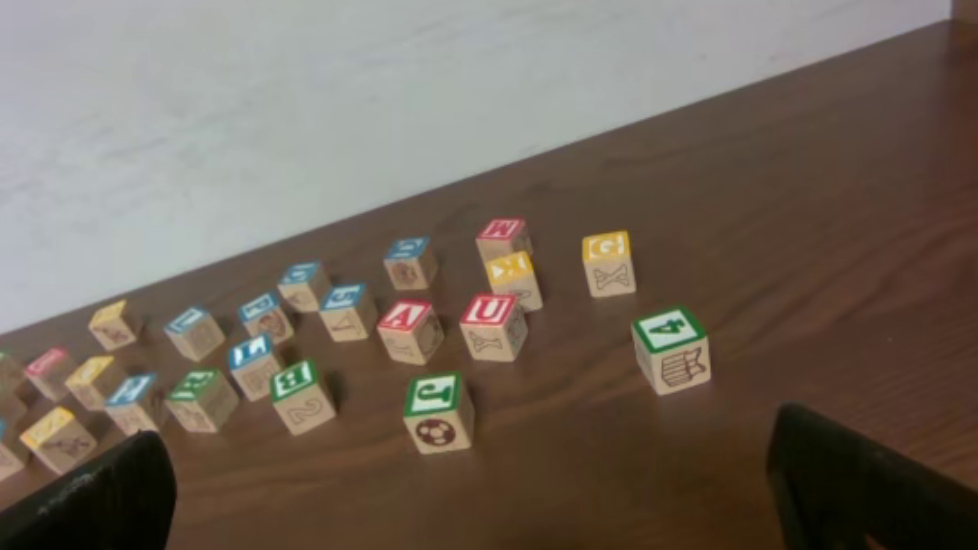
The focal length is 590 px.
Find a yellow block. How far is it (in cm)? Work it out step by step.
Pixel: (507, 268)
Edge pixels: (489, 274), (531, 262)
Size in pixels = √((531 − 489)² + (274 − 262)²) = 44 px
Real size ≈ 2.9 cm
Depth = focal length × real size ÷ size in pixels = 590 × 2.9 ÷ 44 = 38.9 cm
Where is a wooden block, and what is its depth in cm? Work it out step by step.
Pixel: (411, 331)
Edge pixels: (396, 302), (425, 360)
Size in pixels = √((425 − 396)² + (360 − 302)²) = 65 px
Real size ≈ 4.4 cm
Depth = focal length × real size ÷ size in pixels = 590 × 4.4 ÷ 65 = 39.9 cm
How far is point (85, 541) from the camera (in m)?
0.072
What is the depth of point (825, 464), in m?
0.079
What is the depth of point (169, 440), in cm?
40.6
